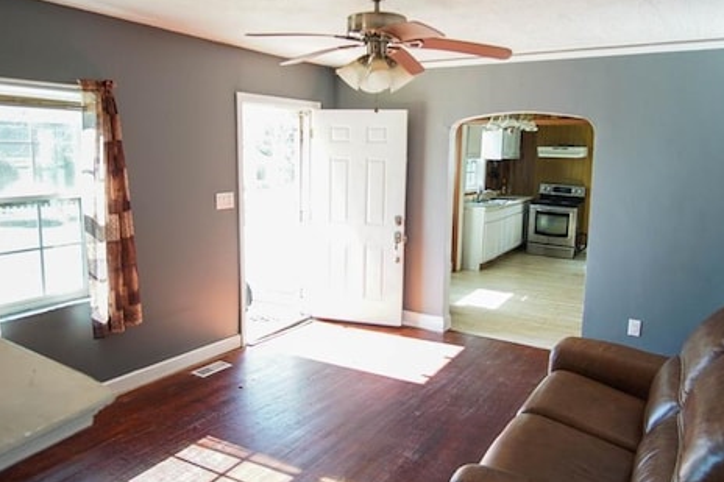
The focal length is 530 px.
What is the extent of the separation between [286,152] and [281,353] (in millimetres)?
2700

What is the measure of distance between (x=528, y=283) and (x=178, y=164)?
4.71m

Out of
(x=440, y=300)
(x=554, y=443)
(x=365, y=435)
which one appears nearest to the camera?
(x=554, y=443)

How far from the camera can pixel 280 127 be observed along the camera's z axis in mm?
6202

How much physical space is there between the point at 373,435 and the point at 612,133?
2805 mm

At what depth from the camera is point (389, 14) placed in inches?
95.3

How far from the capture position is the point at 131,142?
11.5 ft

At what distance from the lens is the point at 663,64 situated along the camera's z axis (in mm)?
3696

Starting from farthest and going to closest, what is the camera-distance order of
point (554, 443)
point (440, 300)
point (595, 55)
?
point (440, 300)
point (595, 55)
point (554, 443)

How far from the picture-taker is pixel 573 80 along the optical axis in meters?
4.06

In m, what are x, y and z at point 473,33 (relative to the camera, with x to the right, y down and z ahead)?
(0.74, -1.38, 3.47)

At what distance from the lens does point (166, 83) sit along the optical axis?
12.0 feet

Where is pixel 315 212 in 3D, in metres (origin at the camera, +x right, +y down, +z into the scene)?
(-0.44, -0.27, 5.12)

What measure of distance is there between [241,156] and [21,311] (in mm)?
1838

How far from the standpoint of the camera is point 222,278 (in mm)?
4302

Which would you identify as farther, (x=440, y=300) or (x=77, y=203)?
(x=440, y=300)

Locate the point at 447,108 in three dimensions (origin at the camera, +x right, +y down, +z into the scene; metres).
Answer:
(0.76, -1.18, 4.67)

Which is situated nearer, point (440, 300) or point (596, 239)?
point (596, 239)

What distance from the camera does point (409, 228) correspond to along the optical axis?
5.02 m

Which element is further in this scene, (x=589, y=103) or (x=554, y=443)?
(x=589, y=103)

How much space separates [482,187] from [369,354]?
5204 millimetres

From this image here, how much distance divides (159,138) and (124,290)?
41.3 inches

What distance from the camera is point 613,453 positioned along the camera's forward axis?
7.06 ft
